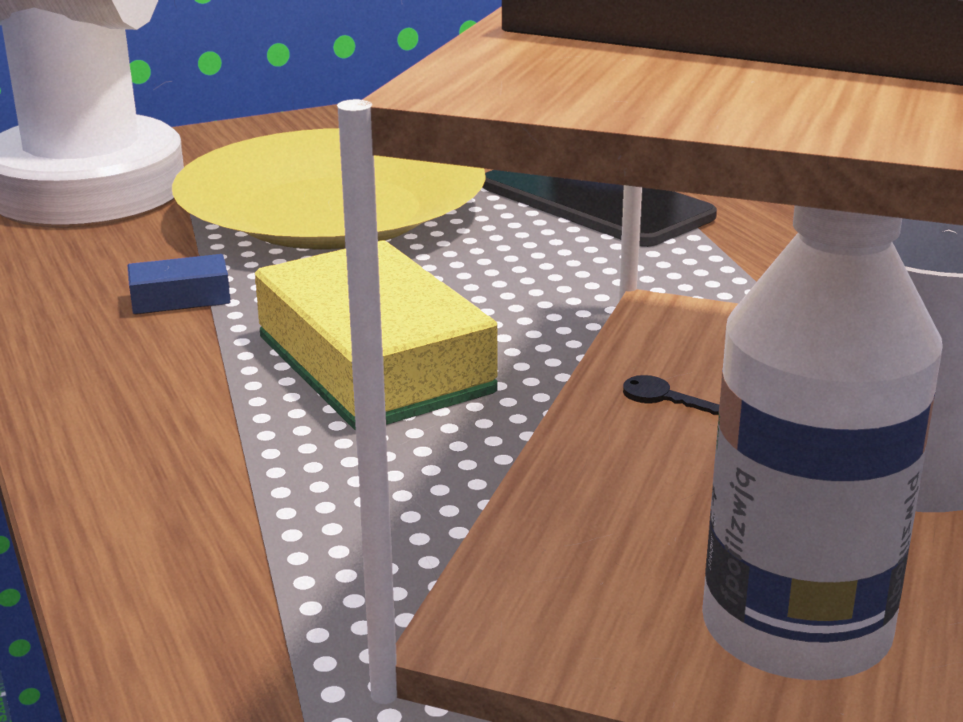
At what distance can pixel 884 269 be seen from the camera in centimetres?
38.7

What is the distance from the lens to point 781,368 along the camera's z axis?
0.389 metres

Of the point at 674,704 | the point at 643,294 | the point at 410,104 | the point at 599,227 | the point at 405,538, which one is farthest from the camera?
the point at 599,227

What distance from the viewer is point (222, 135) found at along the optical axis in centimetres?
95.8

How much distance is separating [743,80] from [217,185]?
51.1 cm

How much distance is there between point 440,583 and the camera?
0.477 m

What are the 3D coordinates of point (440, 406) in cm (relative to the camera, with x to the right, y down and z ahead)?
(-1.8, 2.0, 61.0)

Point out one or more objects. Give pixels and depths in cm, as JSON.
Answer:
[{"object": "plate", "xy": [311, 189], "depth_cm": 84.6}, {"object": "key", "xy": [661, 392], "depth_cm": 59.1}]

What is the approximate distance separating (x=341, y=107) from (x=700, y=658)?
211 millimetres

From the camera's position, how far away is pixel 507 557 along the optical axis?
49.1 cm

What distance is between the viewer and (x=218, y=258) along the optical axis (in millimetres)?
718

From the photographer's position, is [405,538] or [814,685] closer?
[814,685]

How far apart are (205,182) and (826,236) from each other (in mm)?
518

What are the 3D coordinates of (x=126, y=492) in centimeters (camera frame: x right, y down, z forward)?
(-14.3, 5.3, 55.6)

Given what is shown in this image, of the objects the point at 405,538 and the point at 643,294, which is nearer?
the point at 405,538

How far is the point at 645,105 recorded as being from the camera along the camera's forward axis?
353 mm

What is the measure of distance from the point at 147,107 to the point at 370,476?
701 mm

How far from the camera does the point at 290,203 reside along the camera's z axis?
826mm
